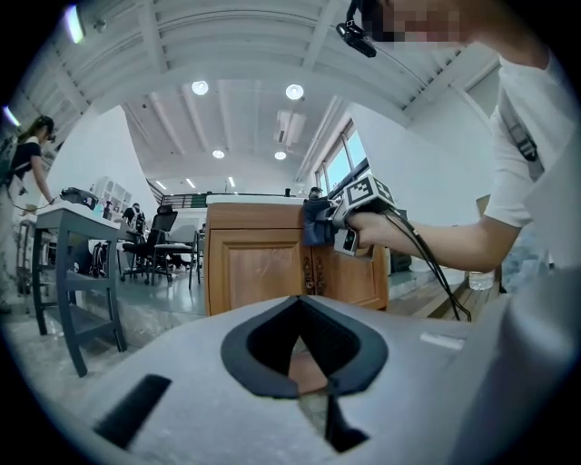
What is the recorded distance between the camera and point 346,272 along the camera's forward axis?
0.394 meters

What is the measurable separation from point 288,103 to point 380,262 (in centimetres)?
589.1

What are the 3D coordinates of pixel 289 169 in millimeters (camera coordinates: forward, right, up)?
(7086, -268, 3255)

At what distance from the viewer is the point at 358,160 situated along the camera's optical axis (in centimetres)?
369.1

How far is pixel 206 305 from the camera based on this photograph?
11.28 inches

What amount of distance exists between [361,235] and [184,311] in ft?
3.385

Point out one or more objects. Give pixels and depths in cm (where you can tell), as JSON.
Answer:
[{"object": "distant person", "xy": [27, 168]}, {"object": "cabinet", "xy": [259, 269], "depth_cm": 34.2}, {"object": "cloth", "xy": [317, 222], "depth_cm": 36.8}]

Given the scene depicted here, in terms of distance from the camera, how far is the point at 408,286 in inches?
35.47

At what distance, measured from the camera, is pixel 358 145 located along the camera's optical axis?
11.910ft

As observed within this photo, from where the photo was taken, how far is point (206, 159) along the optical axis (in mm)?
6049

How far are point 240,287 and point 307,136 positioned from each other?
21.103 feet

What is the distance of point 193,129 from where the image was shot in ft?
15.130

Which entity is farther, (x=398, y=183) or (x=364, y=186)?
(x=398, y=183)

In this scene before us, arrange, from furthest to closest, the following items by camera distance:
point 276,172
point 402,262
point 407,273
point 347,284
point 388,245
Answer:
1. point 276,172
2. point 402,262
3. point 407,273
4. point 347,284
5. point 388,245

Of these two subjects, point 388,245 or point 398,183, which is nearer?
point 388,245

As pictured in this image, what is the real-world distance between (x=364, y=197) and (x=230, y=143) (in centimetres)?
766.1

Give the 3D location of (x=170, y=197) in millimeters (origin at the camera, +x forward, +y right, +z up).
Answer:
(5435, -6265, 1600)

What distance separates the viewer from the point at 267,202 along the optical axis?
0.377 meters
